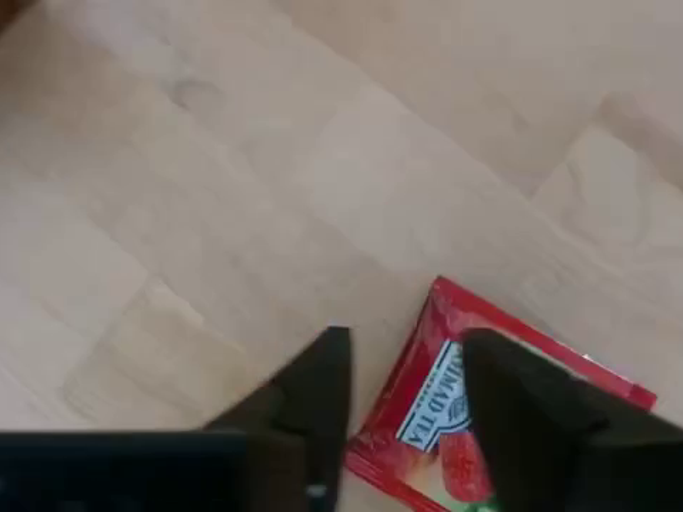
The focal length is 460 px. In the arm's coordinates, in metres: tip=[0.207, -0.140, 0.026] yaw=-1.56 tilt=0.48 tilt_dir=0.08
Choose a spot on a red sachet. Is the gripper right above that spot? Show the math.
Red sachet: at (414, 455)
Going straight down, the gripper lands at: (400, 331)
Error right in the picture ≈ 0.005 m
Error up in the picture ≈ -0.037 m
Picture right, in the arm's axes = (cos(yaw), sin(yaw)) = (cos(-1.56), sin(-1.56)) = (0.011, -1.000)
Picture up, in the arm's axes = (-sin(yaw), cos(yaw)) = (1.000, 0.011)
Move = error right × picture right + error up × picture up = 0.005 × (0.011, -1.000) + (-0.037) × (1.000, 0.011) = (-0.037, -0.005) m
New position = tip + move = (0.207, -0.140) + (-0.037, -0.005) = (0.170, -0.145) m
Distance to move = √((-0.037)² + (-0.005)²) = 0.037 m
Lined up (within 0.02 m)? 0.037 ≥ 0.02, so no
